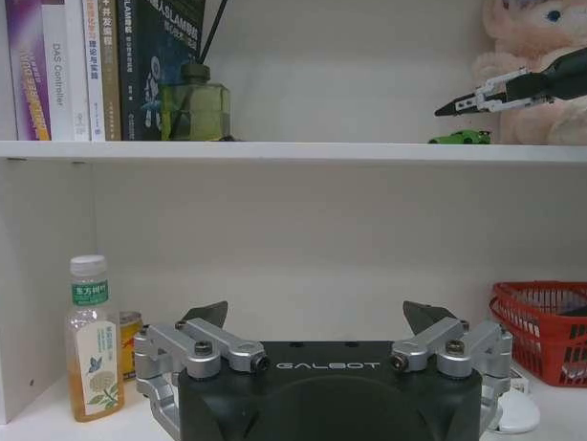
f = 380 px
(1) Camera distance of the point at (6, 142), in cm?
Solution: Estimated at 42.6 centimetres.
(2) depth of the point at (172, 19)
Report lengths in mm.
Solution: The point at (172, 19) sits about 546 millimetres away.
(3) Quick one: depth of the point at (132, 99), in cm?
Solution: Depth: 46.8 centimetres.
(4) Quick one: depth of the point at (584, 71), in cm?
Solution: Roughly 36.7 centimetres from the viewpoint.
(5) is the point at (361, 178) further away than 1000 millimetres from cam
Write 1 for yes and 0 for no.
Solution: 0
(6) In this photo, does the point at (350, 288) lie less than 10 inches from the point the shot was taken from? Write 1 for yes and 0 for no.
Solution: 0
